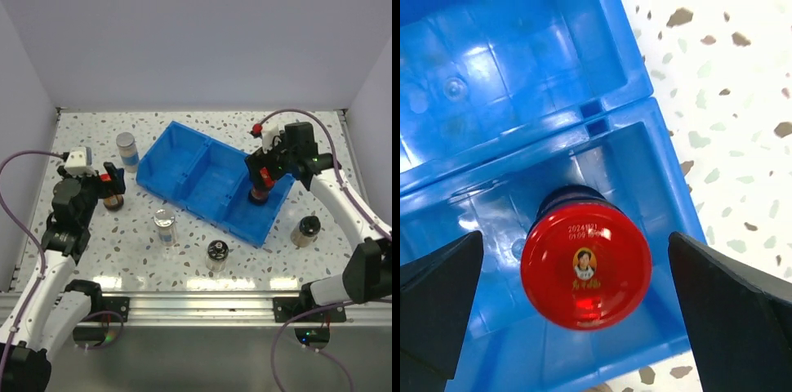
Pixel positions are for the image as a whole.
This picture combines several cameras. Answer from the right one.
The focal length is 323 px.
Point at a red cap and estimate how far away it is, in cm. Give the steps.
Location: (587, 246)
Opposite edges: (528, 233), (646, 293)
Apparent span = √((646 − 528)² + (293 − 233)²) = 132 px
Physical span ≈ 6.6 cm
Depth = focal length × physical span / apparent span = 323 × 6.6 / 132 = 16.1 cm
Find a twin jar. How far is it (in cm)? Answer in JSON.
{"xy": [587, 264], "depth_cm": 15.7}
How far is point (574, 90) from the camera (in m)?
0.279
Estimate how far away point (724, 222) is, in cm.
30.4
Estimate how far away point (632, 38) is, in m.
0.173
